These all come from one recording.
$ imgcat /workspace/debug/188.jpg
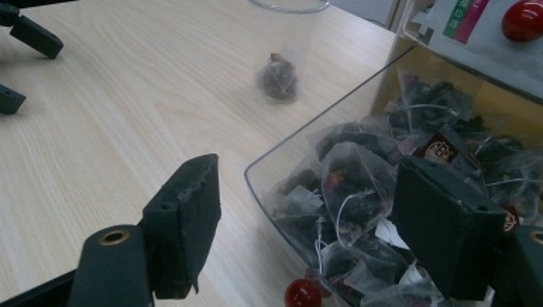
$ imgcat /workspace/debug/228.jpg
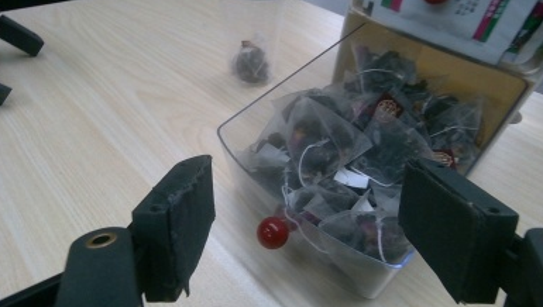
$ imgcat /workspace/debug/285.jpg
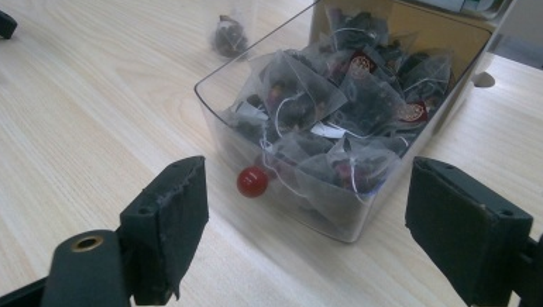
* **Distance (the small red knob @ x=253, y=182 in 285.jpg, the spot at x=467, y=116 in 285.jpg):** 0.229m
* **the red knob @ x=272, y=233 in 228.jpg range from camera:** 0.163m
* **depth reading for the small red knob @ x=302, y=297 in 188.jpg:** 0.140m
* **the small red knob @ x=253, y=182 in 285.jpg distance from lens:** 0.168m
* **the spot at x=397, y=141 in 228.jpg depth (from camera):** 0.197m
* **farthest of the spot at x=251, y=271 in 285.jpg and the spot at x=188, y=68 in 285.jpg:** the spot at x=188, y=68 in 285.jpg
